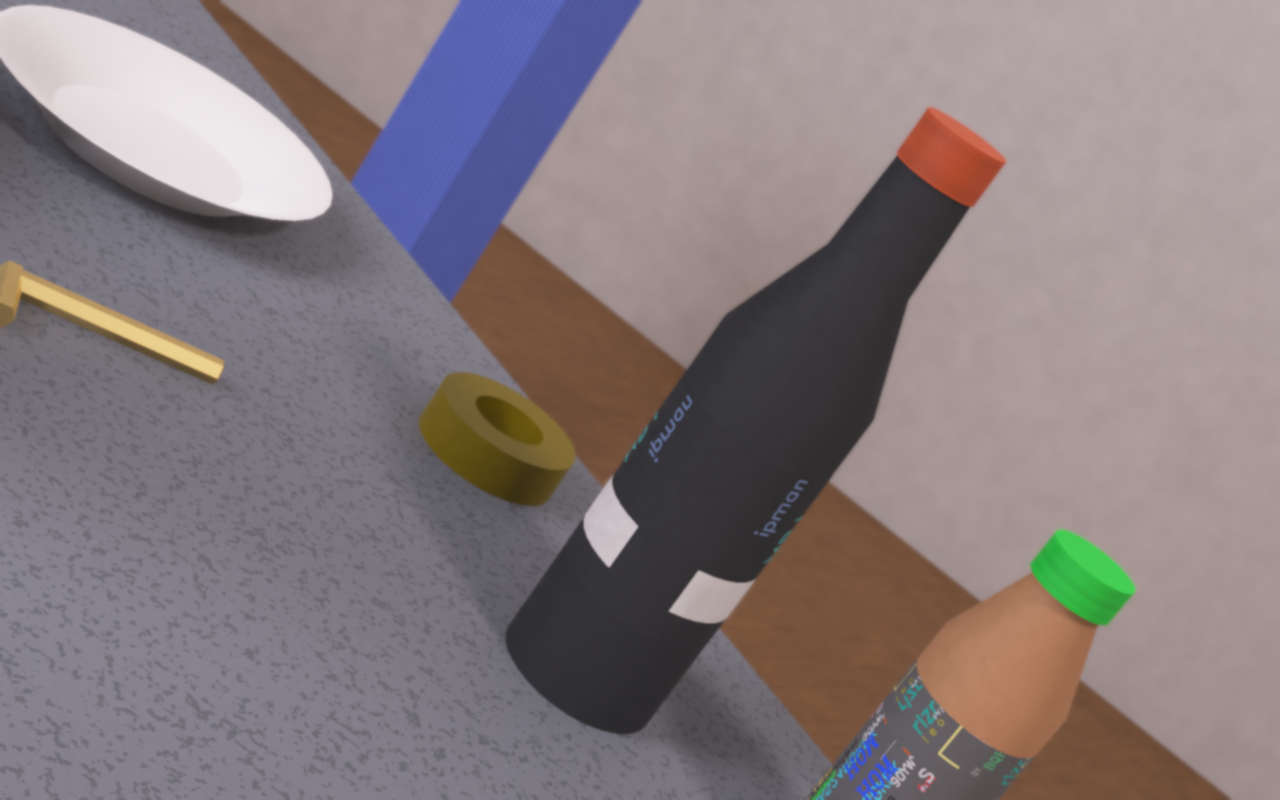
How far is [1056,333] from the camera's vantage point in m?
3.53

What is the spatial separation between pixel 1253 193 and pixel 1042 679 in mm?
2986

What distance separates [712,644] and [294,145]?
1.049 feet

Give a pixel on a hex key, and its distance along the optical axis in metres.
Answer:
(101, 322), 0.671 metres

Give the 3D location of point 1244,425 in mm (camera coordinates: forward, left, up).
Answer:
(3432, -1092, -46)

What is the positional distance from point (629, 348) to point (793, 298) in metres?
3.10

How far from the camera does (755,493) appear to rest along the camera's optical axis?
61.0 centimetres

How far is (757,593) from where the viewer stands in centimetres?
306.3

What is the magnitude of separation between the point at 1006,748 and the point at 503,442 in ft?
0.82

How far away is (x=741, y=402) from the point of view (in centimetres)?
60.2

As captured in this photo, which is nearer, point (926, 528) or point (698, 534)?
point (698, 534)

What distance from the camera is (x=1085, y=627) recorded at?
58.1 centimetres

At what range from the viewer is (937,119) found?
58.4 centimetres

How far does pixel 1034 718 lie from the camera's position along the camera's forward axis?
58.1 cm

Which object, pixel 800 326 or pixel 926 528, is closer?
pixel 800 326

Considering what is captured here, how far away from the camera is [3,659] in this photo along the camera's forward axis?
1.636ft

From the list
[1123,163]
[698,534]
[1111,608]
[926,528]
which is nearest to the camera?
[1111,608]

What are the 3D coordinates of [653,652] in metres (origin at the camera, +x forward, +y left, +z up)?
(0.634, -0.004, -0.084)
